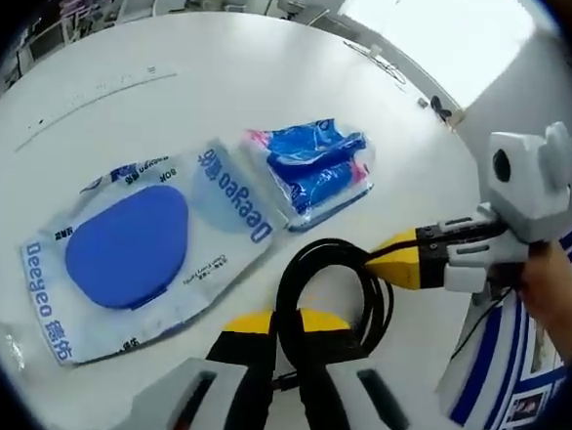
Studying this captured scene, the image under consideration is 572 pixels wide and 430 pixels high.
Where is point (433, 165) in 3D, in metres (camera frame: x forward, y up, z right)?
(0.388, 0.120, 0.352)

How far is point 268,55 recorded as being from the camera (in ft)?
1.080

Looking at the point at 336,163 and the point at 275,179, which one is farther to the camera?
the point at 336,163

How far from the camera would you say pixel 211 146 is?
15.7cm

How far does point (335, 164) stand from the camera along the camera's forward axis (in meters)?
0.203

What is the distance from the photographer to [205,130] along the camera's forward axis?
0.185m

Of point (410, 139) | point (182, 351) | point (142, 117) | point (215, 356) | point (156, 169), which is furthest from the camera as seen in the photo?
point (410, 139)

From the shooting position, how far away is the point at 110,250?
0.325 feet

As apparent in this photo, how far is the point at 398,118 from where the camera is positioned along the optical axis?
0.423 m

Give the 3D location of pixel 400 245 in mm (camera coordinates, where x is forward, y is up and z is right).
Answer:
(146, -24, 92)

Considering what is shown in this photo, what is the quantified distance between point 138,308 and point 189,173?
107mm

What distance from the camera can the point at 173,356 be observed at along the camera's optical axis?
0.096m

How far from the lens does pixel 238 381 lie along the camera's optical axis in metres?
0.046

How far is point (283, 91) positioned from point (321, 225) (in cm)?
21.6

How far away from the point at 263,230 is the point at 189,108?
16.9 centimetres

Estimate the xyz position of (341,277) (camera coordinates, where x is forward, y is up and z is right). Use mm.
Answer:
(168, -54, 48)

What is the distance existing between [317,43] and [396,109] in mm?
383

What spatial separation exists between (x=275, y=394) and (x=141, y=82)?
0.374m

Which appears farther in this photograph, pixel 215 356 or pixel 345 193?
pixel 345 193

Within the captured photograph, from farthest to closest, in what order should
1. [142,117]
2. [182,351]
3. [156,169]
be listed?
[142,117], [156,169], [182,351]

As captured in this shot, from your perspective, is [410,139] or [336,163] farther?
[410,139]

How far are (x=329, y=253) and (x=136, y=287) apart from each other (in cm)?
14.2

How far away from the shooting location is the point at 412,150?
35.9 centimetres
